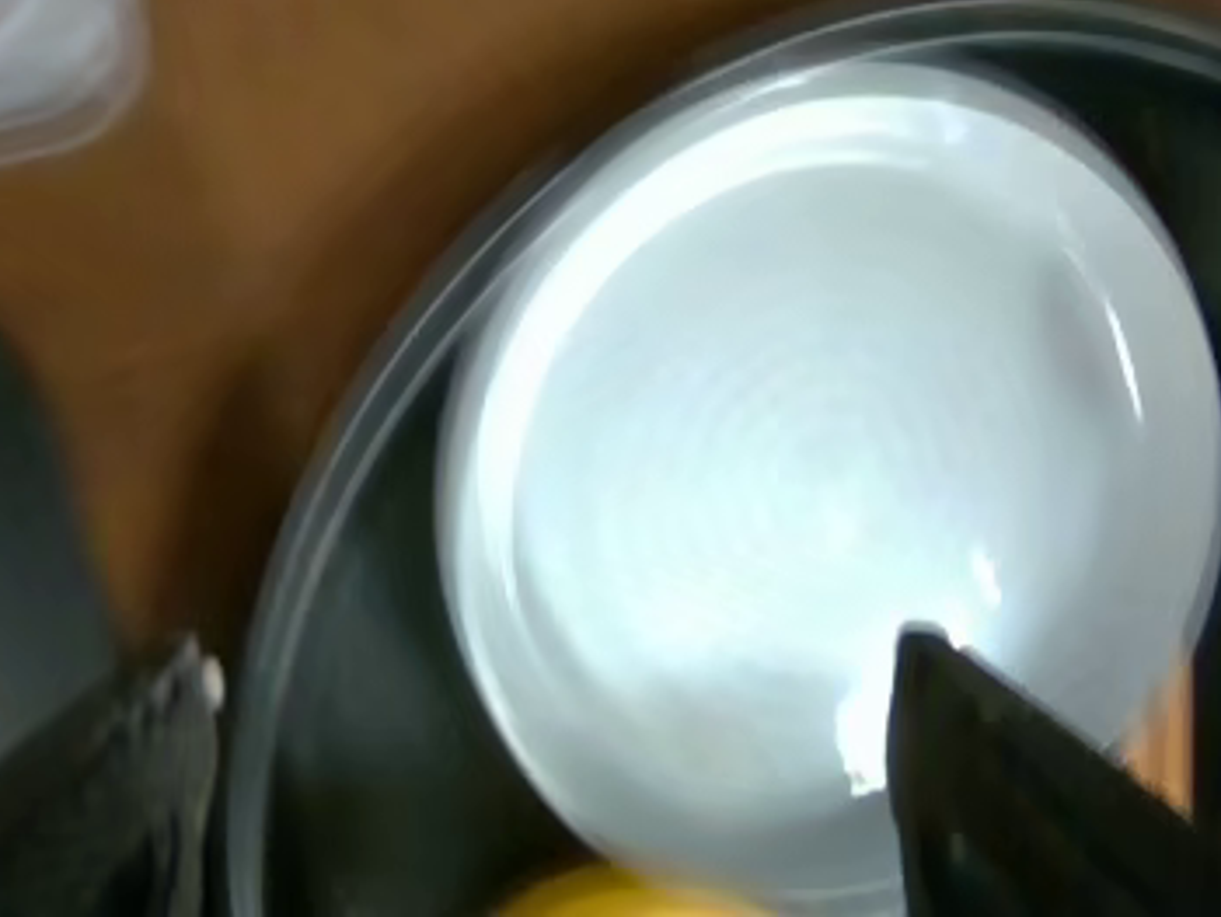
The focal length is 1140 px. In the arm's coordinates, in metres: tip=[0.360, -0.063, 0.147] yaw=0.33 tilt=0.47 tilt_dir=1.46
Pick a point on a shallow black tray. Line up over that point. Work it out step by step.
Shallow black tray: pixel (388, 817)
Going straight down, the gripper lands at: (406, 429)
Offset right in the picture ≈ -0.002 m
Offset up in the picture ≈ -0.090 m
Picture right, in the arm's axes = (cos(yaw), sin(yaw)) = (cos(0.33), sin(0.33)) = (0.946, 0.324)
Picture up, in the arm's axes = (-sin(yaw), cos(yaw)) = (-0.324, 0.946)
Move = offset right · picture right + offset up · picture up = -0.002 · (0.946, 0.324) + (-0.090) · (-0.324, 0.946) = (0.027, -0.086) m
Goal = tip + move = (0.360, -0.063) + (0.027, -0.086) = (0.387, -0.149) m
Length of the move = √(0.027² + (-0.086)²) = 0.090 m
Lined up already (within 0.02 m)? 0.090 ≥ 0.02, so no
